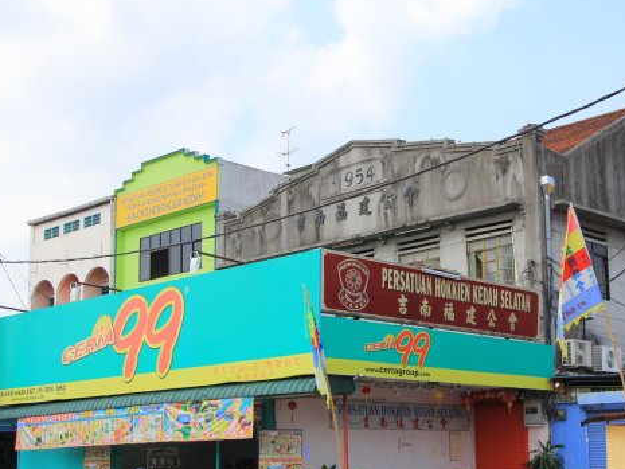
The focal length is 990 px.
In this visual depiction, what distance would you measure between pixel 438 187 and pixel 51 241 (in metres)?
19.2

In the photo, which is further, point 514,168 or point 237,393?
point 514,168

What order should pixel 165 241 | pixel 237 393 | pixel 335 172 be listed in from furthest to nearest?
pixel 165 241, pixel 335 172, pixel 237 393

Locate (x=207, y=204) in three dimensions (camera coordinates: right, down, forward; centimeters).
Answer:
(-350, -98, 3342)

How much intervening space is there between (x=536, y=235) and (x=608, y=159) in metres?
4.29

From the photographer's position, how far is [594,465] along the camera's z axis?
22.0m

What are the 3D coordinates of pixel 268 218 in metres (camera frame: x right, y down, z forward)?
(-1.37, -0.50, 30.96)

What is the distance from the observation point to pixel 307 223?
1169 inches

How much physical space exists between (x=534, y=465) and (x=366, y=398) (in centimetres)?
438

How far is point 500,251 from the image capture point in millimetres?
24874

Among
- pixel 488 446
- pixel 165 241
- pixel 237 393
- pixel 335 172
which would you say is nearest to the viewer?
pixel 237 393

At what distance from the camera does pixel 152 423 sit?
21.7 metres

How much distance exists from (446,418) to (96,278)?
1853 cm

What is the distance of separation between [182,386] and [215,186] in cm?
1225

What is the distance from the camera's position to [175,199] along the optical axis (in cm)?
3469

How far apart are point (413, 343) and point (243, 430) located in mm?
3963

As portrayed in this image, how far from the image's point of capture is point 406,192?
1059 inches

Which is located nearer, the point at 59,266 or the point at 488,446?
the point at 488,446

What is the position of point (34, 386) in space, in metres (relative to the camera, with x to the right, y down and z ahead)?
(-7.37, 4.04, 26.58)

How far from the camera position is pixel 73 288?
123 ft

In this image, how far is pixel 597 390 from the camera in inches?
916

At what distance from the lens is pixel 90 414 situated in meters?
23.8
